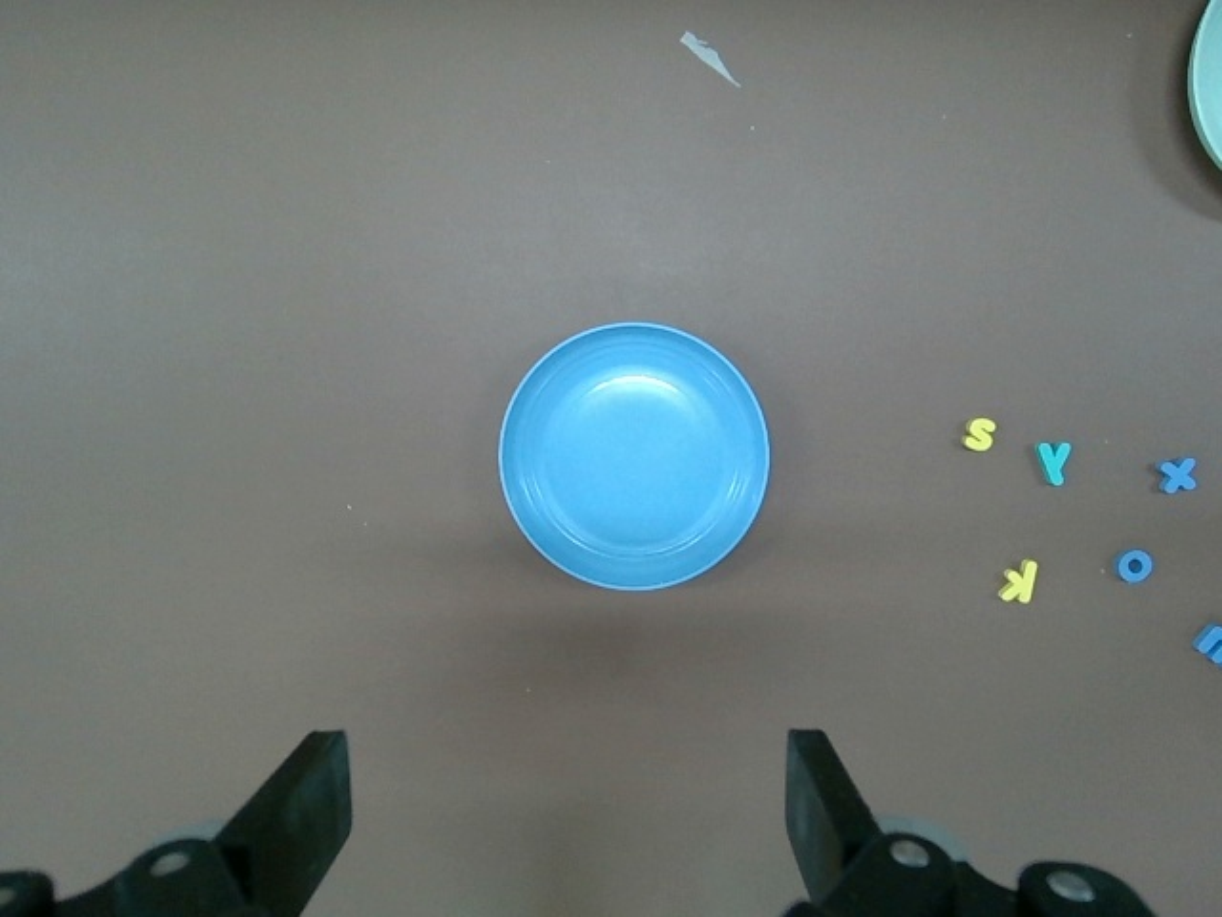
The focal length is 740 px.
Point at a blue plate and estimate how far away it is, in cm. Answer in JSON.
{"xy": [634, 455], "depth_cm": 56.2}
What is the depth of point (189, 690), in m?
0.602
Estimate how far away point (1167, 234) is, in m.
0.538
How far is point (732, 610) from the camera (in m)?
0.581
